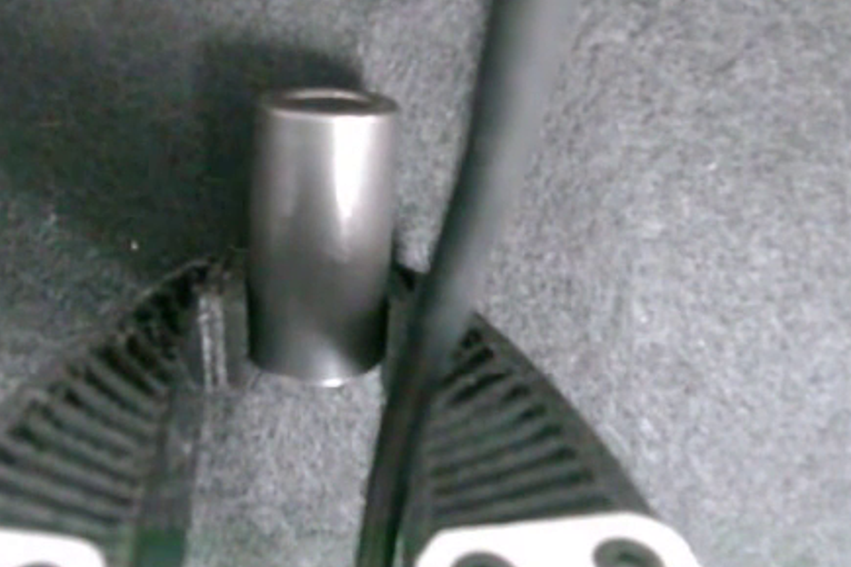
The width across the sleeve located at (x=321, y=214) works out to 0.02 metres.
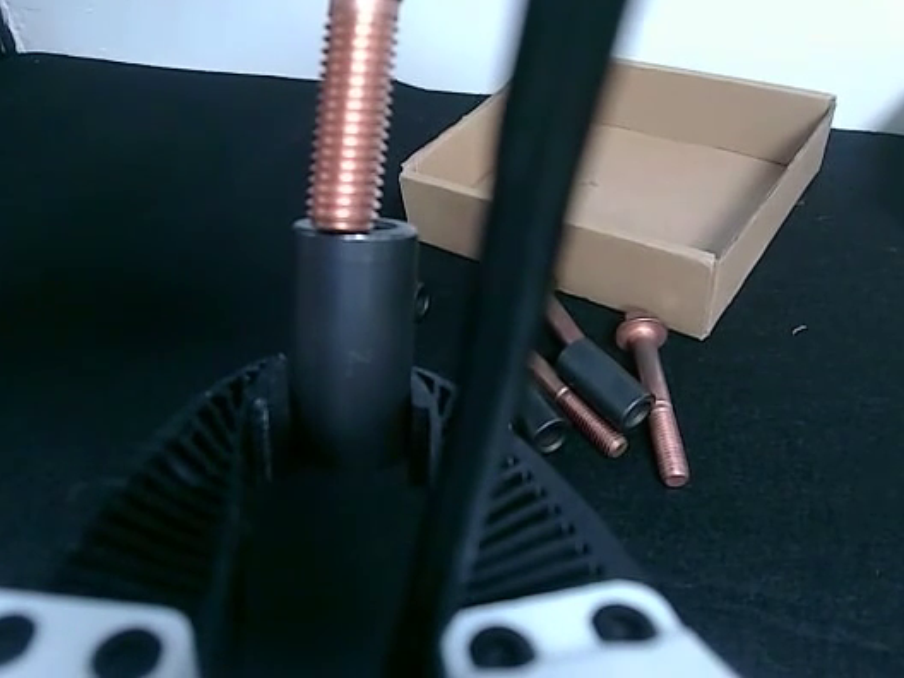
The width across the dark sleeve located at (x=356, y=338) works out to 0.02 metres.
